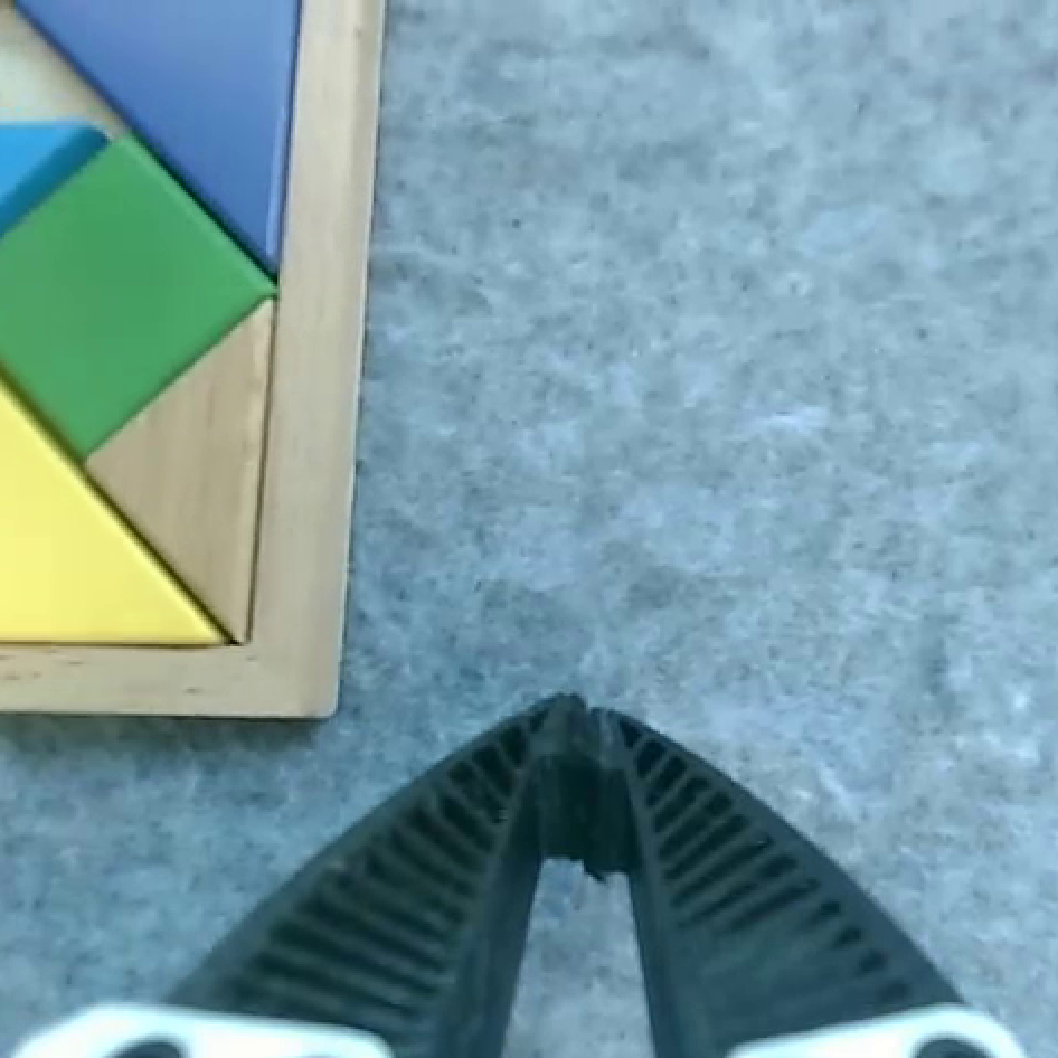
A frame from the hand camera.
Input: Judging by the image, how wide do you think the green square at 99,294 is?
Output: 1.4 inches.
